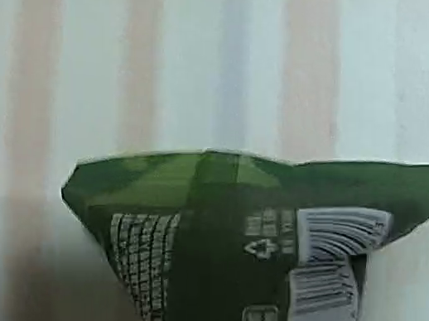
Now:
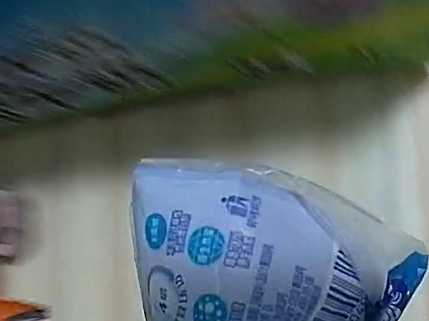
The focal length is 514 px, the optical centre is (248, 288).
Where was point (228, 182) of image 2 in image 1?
moved
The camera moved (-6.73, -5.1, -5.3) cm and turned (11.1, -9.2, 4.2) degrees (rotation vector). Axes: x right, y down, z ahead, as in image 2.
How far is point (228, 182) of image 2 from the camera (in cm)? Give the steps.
In image 1: it moved, so can't triangulate
Depth by eye ≈ 8.8 cm
